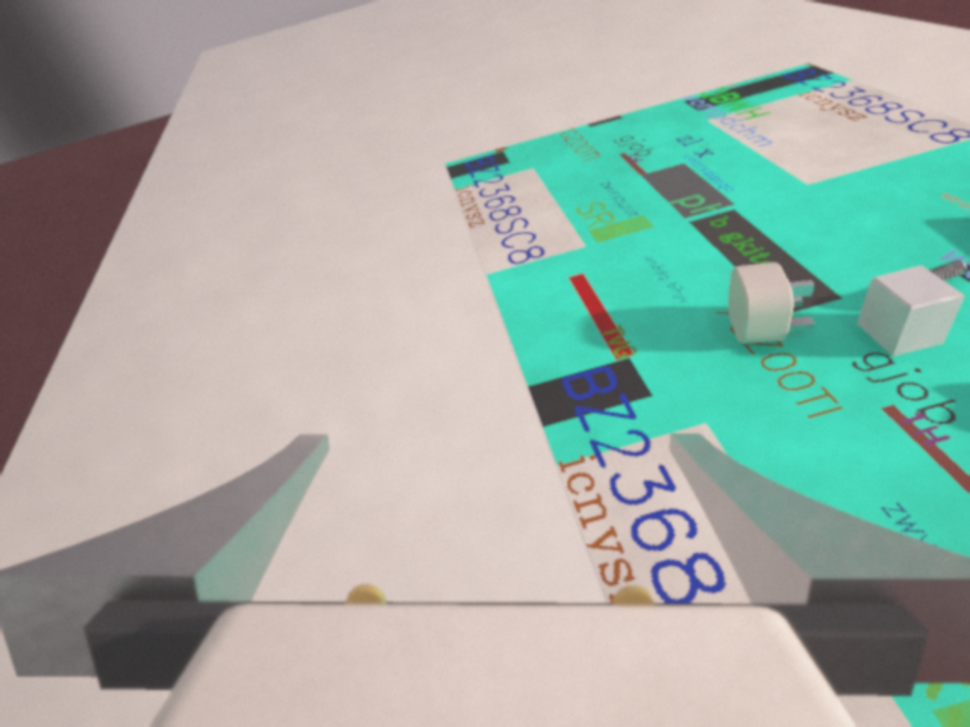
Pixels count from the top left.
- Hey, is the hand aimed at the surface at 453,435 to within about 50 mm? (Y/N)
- N
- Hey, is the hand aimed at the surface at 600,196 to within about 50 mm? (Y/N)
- N
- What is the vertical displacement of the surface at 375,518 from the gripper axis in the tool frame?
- 108 mm down
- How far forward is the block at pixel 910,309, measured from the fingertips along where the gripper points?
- 162 mm
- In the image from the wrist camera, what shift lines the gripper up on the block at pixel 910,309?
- 211 mm right, then 0 mm up
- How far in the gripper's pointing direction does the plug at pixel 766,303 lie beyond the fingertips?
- 185 mm
